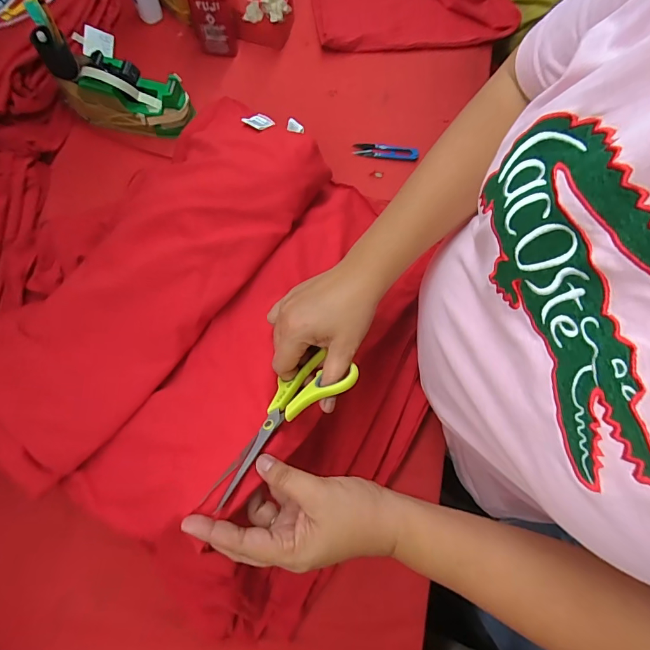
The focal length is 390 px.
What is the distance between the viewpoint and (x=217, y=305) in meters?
0.45

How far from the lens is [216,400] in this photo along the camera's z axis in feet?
1.34

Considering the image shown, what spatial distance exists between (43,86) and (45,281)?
308mm

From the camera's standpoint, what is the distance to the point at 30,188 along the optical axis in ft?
1.75

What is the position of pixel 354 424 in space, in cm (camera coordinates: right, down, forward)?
(3.5, 12.1, 48.5)

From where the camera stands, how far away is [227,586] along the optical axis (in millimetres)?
403

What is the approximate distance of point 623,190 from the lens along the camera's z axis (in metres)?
0.18

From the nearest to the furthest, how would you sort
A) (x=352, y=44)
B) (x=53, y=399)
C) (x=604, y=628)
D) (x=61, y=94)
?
(x=604, y=628) → (x=53, y=399) → (x=61, y=94) → (x=352, y=44)

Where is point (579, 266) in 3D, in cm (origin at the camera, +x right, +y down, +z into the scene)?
(13.6, -3.2, 20.9)

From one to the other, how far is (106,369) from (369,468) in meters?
0.32

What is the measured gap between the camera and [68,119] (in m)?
0.59

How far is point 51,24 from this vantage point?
0.47m

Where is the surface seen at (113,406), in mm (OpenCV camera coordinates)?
(-225, 86, 415)

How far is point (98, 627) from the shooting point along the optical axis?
0.45 metres

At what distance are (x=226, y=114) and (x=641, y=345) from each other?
50.4 cm

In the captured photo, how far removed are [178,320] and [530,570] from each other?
39.3 centimetres

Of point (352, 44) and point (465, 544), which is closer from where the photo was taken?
point (465, 544)

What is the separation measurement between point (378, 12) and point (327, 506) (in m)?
0.81

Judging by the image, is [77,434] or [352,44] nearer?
[77,434]

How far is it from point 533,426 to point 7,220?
25.08 inches

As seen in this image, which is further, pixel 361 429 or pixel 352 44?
pixel 352 44

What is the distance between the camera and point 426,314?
0.40 meters

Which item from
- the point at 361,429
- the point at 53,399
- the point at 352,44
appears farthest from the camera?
the point at 352,44
